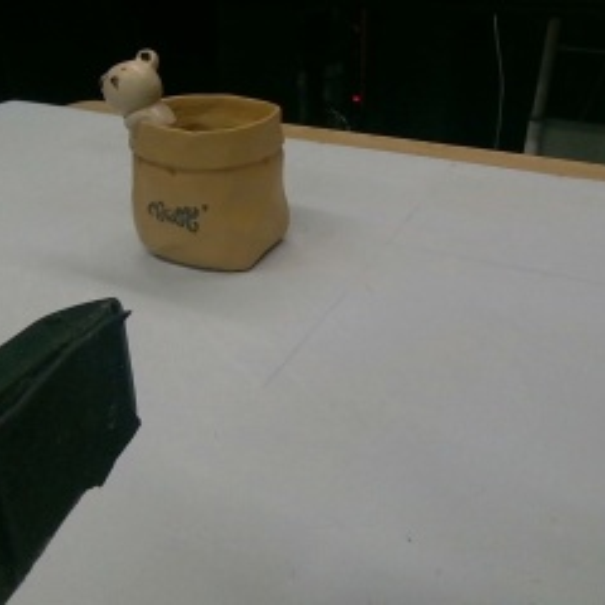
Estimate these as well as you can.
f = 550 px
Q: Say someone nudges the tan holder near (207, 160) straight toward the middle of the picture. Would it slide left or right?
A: right
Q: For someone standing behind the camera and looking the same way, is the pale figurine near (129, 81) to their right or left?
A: left
